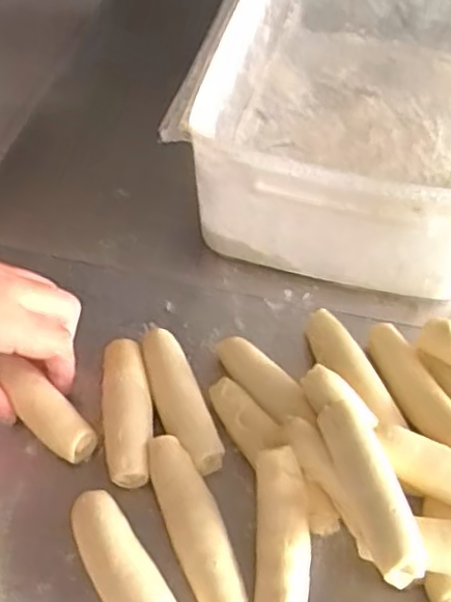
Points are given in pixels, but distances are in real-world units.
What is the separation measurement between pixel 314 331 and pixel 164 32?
673 millimetres

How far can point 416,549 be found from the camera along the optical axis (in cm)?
31.7

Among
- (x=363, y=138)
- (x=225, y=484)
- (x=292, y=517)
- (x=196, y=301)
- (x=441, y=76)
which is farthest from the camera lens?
(x=441, y=76)

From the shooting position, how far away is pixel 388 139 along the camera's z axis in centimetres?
63.4

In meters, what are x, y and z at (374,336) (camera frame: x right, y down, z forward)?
(0.106, 0.026, 0.470)

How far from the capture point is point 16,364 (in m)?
0.43

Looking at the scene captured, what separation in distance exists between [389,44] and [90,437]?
1.746 ft

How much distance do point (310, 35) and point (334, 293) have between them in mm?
348

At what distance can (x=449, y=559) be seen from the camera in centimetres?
34.0

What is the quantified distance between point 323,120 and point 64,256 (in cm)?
28.1

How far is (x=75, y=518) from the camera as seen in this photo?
37.5cm

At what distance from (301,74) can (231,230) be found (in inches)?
10.21

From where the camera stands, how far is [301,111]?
26.01 inches

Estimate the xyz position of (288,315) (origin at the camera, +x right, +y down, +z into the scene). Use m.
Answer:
(0.048, 0.011, 0.507)

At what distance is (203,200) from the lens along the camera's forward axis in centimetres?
50.1

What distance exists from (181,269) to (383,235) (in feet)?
0.54

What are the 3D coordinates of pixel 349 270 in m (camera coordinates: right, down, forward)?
(0.093, -0.022, 0.500)

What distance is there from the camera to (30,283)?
1.387 feet

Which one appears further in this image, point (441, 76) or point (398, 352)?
point (441, 76)

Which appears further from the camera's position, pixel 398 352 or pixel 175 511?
pixel 398 352

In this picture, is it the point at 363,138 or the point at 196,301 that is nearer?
the point at 196,301

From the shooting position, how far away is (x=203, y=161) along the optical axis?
46.4 cm

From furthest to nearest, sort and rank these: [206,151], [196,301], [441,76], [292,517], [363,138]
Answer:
[441,76], [363,138], [196,301], [206,151], [292,517]
